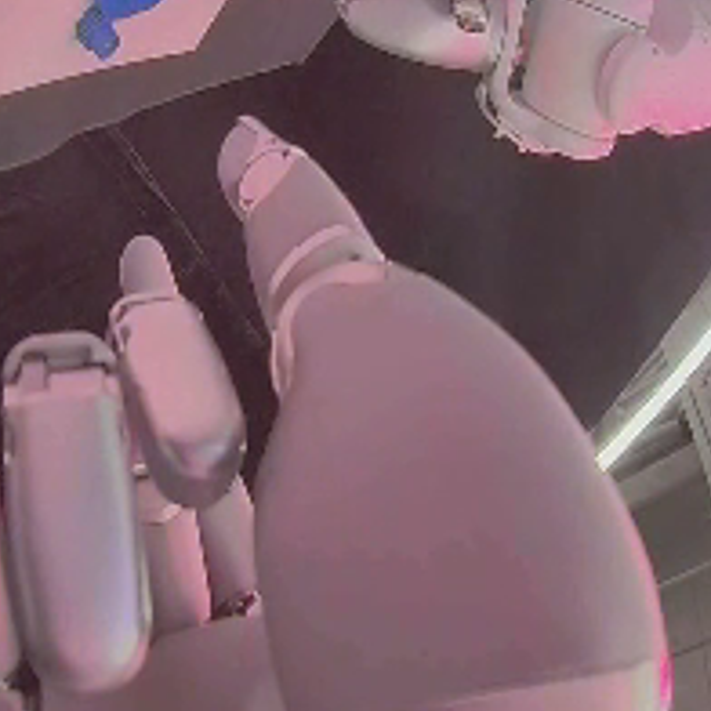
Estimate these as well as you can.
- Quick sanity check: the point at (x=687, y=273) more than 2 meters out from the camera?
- no
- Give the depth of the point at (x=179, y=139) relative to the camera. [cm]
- I'd estimate 100.6 centimeters.
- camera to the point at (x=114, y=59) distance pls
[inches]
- Roughly 11.6 inches.
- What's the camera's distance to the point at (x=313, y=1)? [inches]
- The camera is 22.8 inches from the point at (x=313, y=1).
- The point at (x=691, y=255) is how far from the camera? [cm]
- Roughly 100.1 centimeters from the viewpoint.
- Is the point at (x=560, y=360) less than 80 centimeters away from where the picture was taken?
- no
